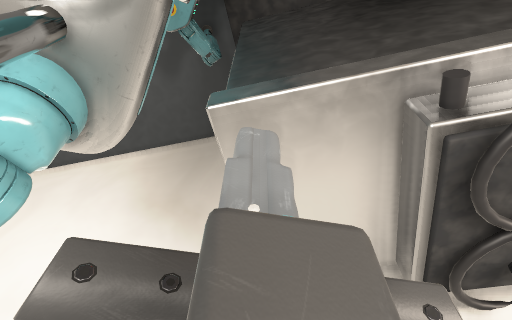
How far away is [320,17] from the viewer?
1017 mm

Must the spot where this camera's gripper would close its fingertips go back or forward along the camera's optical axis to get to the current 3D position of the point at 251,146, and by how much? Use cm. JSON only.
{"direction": "back", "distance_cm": 2.4}

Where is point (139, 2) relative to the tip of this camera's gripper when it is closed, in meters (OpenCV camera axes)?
(-0.165, -0.220, 0.273)

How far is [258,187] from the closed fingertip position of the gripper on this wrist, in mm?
48

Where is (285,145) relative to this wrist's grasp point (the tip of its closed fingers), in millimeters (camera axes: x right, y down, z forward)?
(59, -24, 433)

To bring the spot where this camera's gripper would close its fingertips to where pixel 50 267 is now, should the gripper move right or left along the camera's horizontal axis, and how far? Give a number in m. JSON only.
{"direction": "left", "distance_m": 0.042}

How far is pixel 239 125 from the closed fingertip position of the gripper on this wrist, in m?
0.41

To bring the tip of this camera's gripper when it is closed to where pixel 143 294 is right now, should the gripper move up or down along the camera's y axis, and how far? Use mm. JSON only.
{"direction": "down", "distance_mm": 32}

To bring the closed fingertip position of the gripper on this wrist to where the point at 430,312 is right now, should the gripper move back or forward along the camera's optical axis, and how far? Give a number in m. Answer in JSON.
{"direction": "back", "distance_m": 0.087}

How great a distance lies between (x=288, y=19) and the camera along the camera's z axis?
110.7cm

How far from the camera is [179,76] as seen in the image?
4.708 ft

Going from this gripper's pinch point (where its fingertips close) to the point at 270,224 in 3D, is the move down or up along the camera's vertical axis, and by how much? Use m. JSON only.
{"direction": "down", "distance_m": 0.016}

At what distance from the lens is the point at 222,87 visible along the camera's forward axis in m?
1.46

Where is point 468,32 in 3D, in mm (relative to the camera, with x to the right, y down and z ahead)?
(429, -257, 609)

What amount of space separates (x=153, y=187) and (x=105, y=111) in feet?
2.86

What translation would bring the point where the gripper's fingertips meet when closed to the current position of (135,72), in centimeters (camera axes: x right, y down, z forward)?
(-19.7, -13.9, 33.6)

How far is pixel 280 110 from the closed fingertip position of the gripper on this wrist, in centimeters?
40.2

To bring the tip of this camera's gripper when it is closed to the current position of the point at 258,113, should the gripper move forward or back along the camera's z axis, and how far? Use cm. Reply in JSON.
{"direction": "forward", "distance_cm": 39.4}

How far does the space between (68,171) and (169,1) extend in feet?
5.05

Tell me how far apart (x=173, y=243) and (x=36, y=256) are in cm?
56.3
